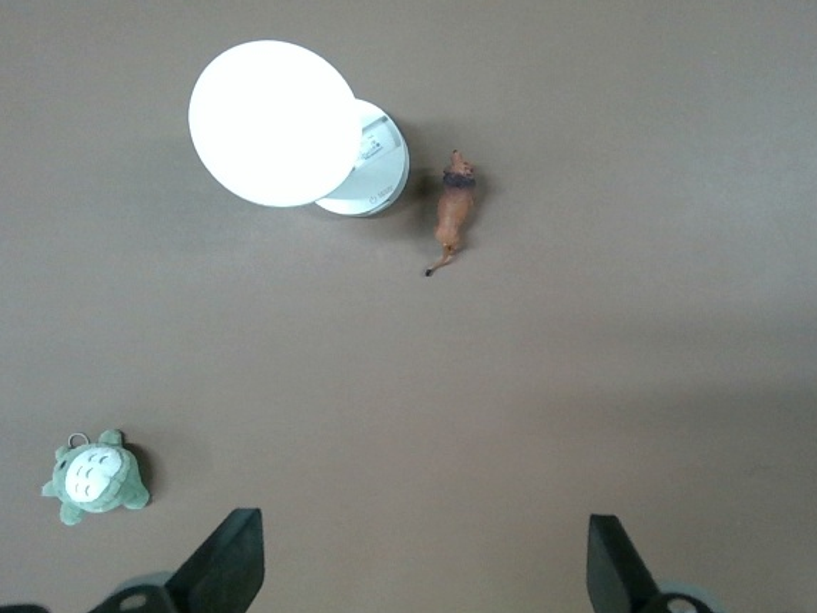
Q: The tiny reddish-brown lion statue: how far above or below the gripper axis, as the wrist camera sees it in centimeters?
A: The gripper's vertical error to the tiny reddish-brown lion statue, expressed in its own frame, is 15.8 centimeters up.
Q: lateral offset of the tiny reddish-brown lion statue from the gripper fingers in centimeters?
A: The side-to-side move that centers the gripper on the tiny reddish-brown lion statue is 0.3 centimeters to the right.
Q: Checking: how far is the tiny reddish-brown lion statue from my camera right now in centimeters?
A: The estimated depth of the tiny reddish-brown lion statue from the camera is 55.1 centimeters.
